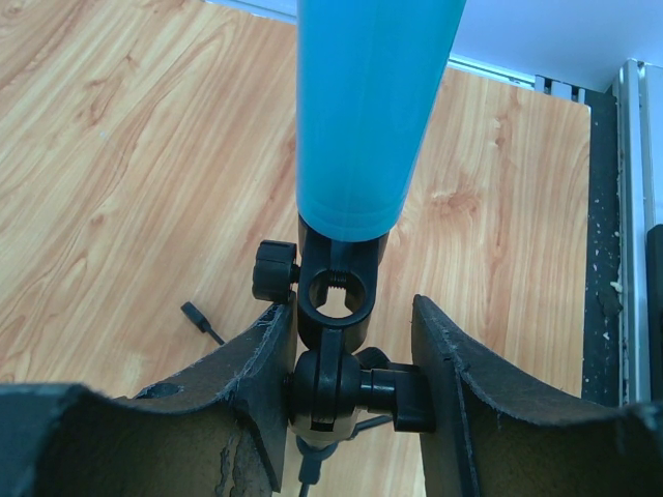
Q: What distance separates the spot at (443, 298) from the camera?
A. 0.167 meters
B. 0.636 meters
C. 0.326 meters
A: C.
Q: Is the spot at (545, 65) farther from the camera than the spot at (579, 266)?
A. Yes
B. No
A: A.
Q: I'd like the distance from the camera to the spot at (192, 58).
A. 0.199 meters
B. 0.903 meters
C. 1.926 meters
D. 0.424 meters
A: D.
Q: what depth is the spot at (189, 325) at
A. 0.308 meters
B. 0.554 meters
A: A.
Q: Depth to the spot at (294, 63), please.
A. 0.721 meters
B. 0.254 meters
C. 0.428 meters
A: C.
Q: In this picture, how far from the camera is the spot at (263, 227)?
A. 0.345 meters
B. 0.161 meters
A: A.
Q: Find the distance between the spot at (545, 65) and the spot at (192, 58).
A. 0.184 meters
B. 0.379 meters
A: B.
